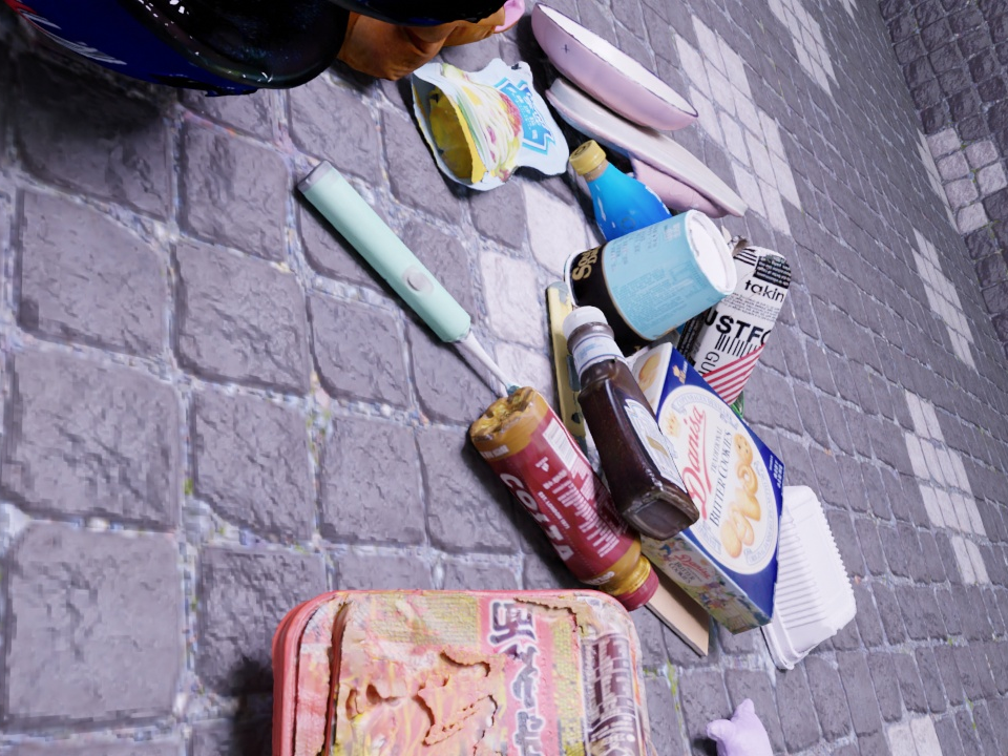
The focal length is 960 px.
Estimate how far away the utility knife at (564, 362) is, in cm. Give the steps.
Opposite edges: (556, 281), (581, 449)
Actual size across the line of sight ~ 13.6 cm
Size in the image = sqrt((581 - 556)**2 + (449 - 281)**2) = 170 px
Distance from the camera = focal length * actual size / size in the image = 960 * 13.6 / 170 = 76.8 cm
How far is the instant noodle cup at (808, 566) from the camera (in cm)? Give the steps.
Opposite edges: (811, 488), (784, 669)
Actual size across the line of sight ~ 18.0 cm
Size in the image = sqrt((811 - 784)**2 + (669 - 488)**2) = 183 px
Distance from the camera = focal length * actual size / size in the image = 960 * 18.0 / 183 = 94.4 cm
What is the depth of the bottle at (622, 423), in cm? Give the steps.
Opposite edges: (564, 320), (675, 535)
Actual size across the line of sight ~ 18.0 cm
Size in the image = sqrt((675 - 564)**2 + (535 - 320)**2) = 242 px
Distance from the camera = focal length * actual size / size in the image = 960 * 18.0 / 242 = 71.4 cm
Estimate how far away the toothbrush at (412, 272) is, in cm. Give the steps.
Opposite edges: (310, 172), (515, 387)
Actual size across the line of sight ~ 20.1 cm
Size in the image = sqrt((515 - 310)**2 + (387 - 172)**2) = 297 px
Distance from the camera = focal length * actual size / size in the image = 960 * 20.1 / 297 = 65.0 cm
